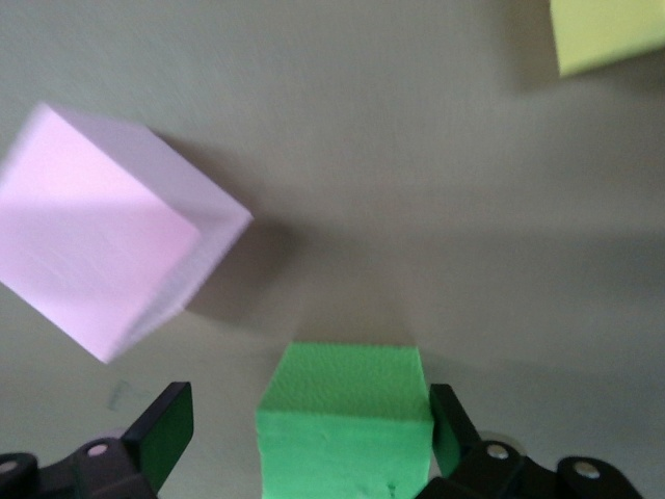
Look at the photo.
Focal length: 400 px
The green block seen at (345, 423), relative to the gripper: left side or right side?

Right.

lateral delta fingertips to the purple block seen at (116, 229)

Left 5.8 centimeters.

